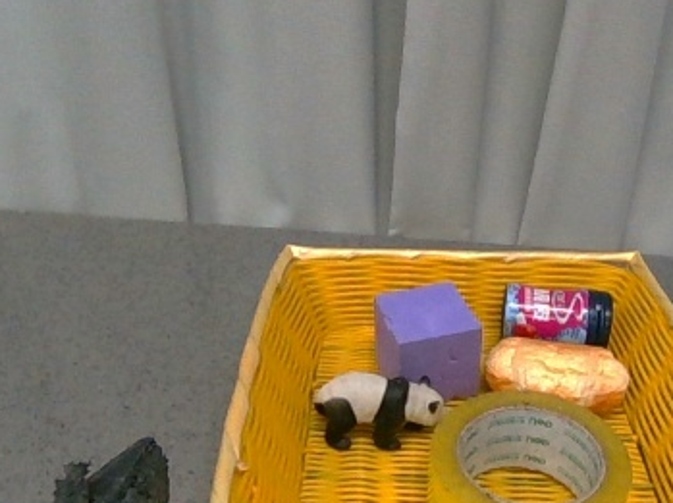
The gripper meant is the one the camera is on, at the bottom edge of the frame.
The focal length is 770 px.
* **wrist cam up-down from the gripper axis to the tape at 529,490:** 25.2 centimetres down
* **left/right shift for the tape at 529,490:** 6.4 centimetres right
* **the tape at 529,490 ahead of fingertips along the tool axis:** 27.9 centimetres
